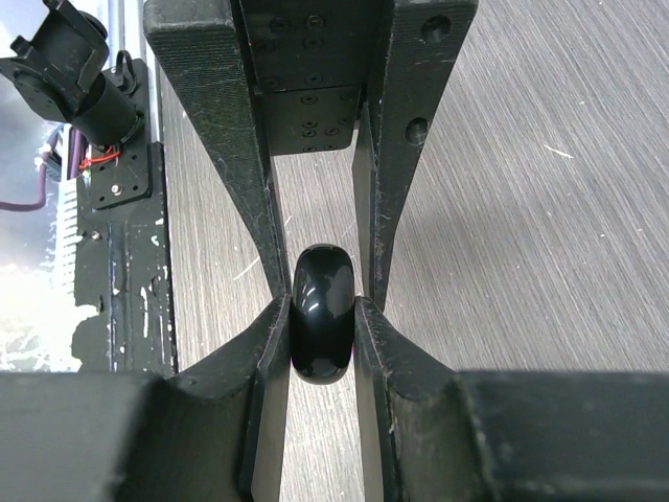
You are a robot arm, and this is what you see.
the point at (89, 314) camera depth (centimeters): 39.6
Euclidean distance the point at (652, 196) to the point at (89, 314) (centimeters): 50.9
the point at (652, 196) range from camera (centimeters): 32.6
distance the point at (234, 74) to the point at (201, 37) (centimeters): 1.3
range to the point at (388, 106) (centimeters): 12.2
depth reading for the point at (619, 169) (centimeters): 33.9
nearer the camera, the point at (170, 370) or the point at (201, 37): point at (201, 37)
